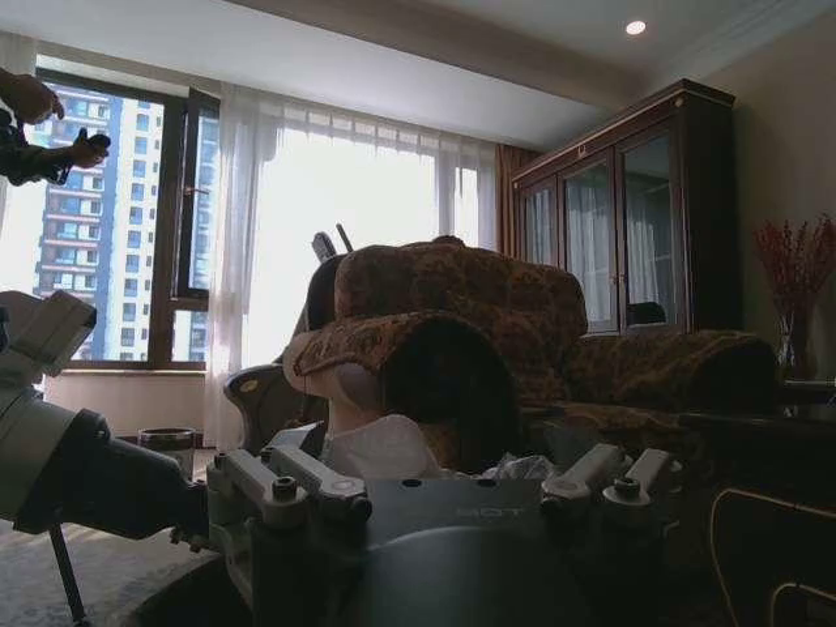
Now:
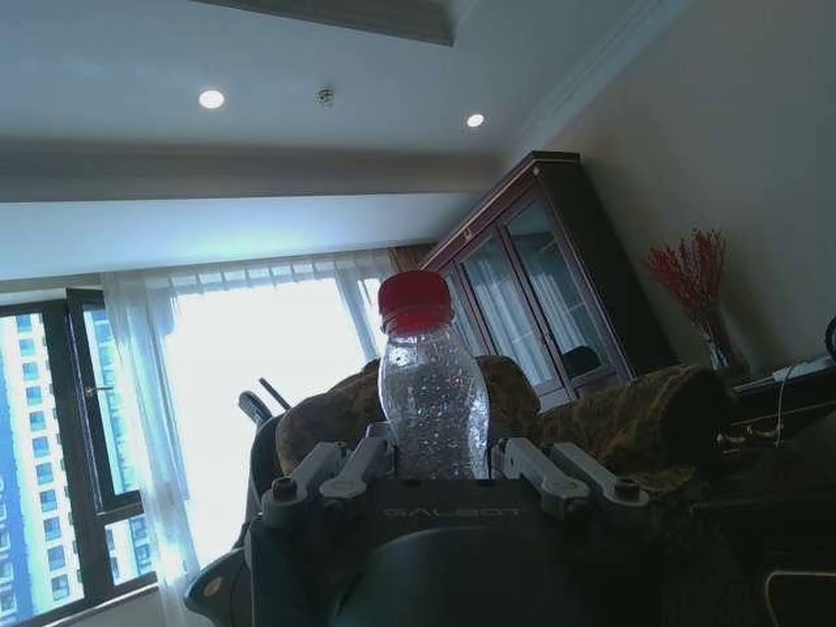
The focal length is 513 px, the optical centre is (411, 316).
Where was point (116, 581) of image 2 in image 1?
[174, 358]
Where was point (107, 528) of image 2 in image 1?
[176, 312]
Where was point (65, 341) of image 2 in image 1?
[178, 137]
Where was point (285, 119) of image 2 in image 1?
out of view
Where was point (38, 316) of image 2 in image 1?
[160, 105]
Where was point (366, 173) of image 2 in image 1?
[501, 54]
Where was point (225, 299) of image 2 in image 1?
[327, 146]
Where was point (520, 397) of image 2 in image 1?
[571, 315]
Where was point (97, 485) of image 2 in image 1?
[176, 273]
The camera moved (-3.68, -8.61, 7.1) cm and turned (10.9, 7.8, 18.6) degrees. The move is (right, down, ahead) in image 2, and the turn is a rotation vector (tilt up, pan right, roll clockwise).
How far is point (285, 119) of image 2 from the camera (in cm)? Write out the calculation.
In image 1: out of view, so can't triangulate
Depth ≈ 260.8 cm
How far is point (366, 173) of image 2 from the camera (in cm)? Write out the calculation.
In image 1: (501, 54)
Lens distortion: small
With the camera's turn undone = (501, 54) rotated by (-10.9, -7.8, -18.6) degrees = (361, 164)
Disparity in y = 164 − 173 = -9 px, too small to triangulate
Depth ≈ 317.8 cm
